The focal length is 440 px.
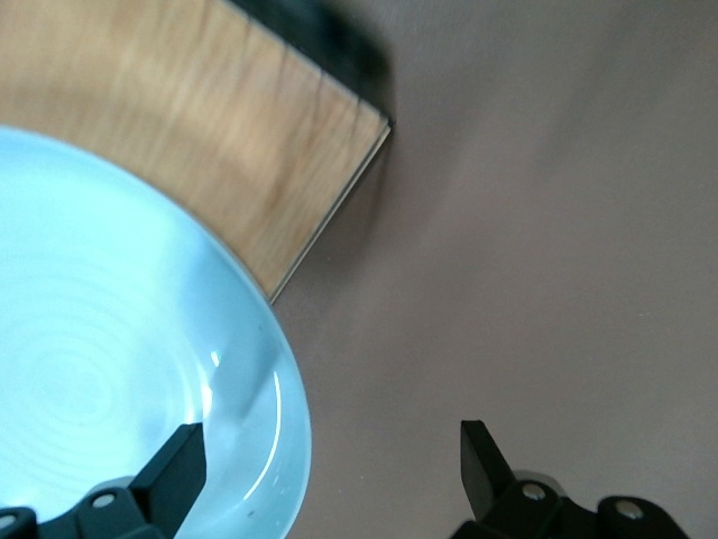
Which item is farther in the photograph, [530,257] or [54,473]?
[530,257]

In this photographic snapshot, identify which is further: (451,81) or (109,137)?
(451,81)

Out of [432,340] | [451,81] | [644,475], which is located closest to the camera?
[451,81]

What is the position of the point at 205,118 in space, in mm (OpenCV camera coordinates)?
(-44, -44, 123)

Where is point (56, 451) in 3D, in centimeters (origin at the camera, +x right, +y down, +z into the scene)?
(-11.8, 7.0, 16.7)

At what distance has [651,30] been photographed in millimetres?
246

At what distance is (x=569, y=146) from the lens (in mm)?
270

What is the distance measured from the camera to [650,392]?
1.049 ft

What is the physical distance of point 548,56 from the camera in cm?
25.5

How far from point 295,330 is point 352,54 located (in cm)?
19.3

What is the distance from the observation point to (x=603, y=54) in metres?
0.252

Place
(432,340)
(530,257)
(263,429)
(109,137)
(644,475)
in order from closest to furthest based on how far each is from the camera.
(109,137) → (263,429) → (530,257) → (432,340) → (644,475)

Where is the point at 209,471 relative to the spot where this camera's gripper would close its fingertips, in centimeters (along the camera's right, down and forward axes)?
(-4.8, 1.7, 0.2)

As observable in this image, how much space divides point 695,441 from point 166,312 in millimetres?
389

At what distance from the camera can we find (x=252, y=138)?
12.4 cm

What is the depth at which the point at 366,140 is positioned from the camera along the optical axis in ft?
0.399

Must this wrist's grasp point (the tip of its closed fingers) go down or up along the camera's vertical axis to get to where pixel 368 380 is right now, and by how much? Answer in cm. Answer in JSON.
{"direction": "down", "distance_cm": 2.4}

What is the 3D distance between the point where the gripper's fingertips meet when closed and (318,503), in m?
0.262

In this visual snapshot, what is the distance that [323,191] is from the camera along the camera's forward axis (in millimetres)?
128

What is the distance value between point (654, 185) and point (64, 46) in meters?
0.309

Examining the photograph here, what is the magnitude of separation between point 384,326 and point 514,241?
0.109 metres

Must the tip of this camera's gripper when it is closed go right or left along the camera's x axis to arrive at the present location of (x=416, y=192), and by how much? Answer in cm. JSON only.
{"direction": "right", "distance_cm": 4.7}

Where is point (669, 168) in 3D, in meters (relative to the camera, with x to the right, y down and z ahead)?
(0.192, -0.064, 0.269)

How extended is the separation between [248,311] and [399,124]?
0.181 meters

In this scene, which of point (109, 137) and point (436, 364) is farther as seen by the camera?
point (436, 364)

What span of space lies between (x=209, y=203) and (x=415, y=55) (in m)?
0.187

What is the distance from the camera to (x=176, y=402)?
15.6 centimetres
